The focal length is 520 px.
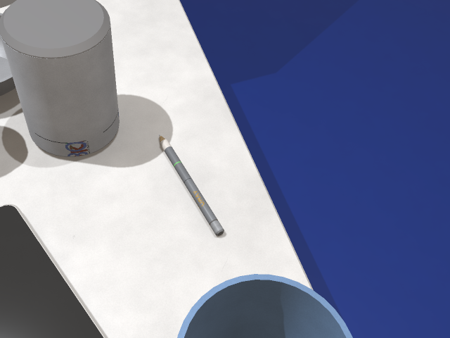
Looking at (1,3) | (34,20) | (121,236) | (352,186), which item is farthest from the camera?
(352,186)

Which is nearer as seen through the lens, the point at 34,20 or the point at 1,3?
the point at 34,20

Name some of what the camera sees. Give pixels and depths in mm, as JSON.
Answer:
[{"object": "pen", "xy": [191, 187], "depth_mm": 403}]

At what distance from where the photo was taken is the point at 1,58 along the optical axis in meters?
0.476

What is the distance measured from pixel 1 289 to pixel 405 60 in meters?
1.465

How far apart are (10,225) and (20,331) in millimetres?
79

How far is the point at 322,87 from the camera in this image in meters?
1.450

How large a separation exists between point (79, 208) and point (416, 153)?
3.676 feet

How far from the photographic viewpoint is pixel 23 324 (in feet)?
1.064

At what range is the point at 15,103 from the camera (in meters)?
0.449

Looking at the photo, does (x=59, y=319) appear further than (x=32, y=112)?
No

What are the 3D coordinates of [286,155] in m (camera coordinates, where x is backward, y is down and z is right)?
(-1.282, -0.032, 0.153)

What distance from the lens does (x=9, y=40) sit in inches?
13.27

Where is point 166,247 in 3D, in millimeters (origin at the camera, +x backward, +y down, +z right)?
(-377, 57, -42)

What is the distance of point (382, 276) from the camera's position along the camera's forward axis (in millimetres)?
1101

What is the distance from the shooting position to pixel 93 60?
13.88 inches

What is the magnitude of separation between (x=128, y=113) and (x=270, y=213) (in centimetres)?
15.6

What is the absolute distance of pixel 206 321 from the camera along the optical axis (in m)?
0.257
